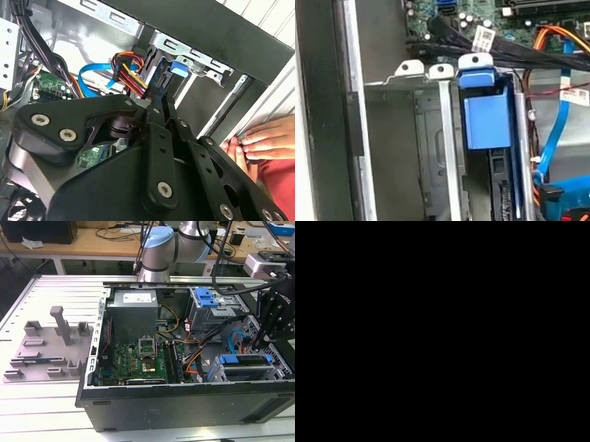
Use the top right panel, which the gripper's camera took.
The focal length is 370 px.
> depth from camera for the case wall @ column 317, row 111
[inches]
about 7.4 in
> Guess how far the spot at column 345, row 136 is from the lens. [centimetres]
about 18.6 cm
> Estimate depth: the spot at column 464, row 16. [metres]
about 0.315 m
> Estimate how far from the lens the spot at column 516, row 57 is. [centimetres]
about 25.7 cm
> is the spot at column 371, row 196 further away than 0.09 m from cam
yep
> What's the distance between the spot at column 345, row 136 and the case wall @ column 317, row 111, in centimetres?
about 1.8 cm
